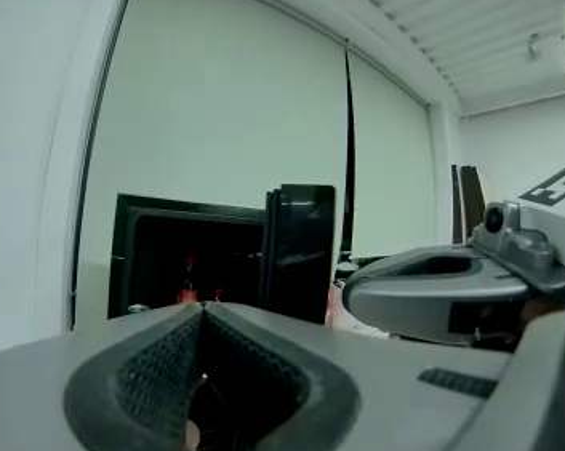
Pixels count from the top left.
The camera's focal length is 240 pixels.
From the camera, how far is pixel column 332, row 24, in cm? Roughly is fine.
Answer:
roughly 163 cm
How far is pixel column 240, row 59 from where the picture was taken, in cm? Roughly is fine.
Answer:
roughly 117 cm
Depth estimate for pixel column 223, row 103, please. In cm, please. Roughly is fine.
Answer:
roughly 112 cm
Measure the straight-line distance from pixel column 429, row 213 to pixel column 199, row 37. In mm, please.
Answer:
roughly 2981 mm
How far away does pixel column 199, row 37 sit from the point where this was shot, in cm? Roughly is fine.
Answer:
roughly 99 cm
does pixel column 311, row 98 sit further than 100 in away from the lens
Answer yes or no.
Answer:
no
